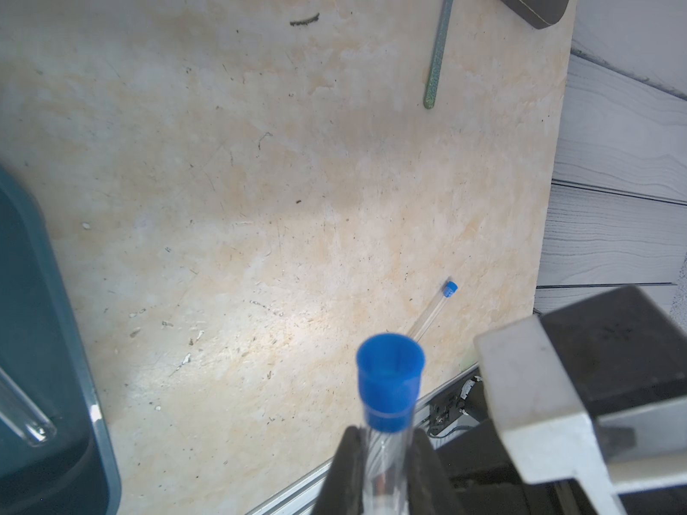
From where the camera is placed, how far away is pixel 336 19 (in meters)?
0.27

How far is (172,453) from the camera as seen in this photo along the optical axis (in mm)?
265

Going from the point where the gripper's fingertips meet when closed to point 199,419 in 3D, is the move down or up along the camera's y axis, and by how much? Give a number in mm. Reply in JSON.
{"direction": "down", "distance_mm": 83}

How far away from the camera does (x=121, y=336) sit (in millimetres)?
232

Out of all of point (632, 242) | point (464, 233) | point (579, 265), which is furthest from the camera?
point (579, 265)

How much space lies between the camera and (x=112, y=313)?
226 mm

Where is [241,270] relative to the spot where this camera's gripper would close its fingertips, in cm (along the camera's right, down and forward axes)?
(-9.9, -4.3, 17.5)

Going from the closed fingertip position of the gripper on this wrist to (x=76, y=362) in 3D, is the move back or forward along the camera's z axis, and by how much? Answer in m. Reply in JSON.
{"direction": "forward", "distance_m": 0.076}

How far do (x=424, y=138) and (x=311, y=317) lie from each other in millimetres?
238

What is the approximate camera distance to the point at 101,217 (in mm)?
214

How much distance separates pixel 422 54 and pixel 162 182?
286 mm

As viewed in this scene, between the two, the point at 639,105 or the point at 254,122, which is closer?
the point at 254,122

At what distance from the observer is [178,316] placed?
0.815ft

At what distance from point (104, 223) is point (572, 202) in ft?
2.45

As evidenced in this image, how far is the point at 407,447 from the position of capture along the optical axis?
0.08 metres

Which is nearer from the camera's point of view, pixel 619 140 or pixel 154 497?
pixel 154 497

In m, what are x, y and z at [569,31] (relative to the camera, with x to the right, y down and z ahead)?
(0.379, -0.354, 0.459)

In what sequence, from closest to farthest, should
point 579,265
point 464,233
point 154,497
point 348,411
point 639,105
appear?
point 154,497 → point 348,411 → point 464,233 → point 639,105 → point 579,265

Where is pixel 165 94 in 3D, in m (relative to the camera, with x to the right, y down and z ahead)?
(-0.120, -0.104, 0.219)

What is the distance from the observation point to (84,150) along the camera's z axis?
205 mm

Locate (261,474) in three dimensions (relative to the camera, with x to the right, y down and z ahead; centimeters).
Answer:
(-8.8, 22.3, 31.7)

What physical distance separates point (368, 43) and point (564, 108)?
51.0cm

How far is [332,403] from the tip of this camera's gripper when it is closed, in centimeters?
28.2

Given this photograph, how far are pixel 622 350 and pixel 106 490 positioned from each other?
278 millimetres

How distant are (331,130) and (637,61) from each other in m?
0.58

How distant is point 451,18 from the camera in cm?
33.2

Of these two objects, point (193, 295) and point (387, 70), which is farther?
point (387, 70)
